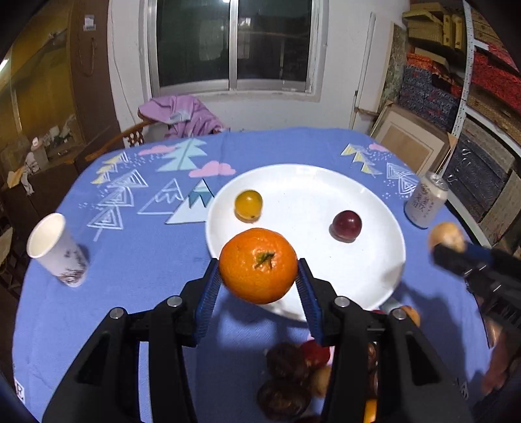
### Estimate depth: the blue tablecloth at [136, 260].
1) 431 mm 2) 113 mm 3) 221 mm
3)

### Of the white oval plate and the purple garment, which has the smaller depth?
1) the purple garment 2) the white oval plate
2)

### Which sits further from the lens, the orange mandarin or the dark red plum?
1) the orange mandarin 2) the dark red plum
2)

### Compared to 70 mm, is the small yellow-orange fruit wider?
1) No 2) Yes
1)

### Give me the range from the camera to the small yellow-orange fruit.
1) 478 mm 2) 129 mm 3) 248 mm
3)

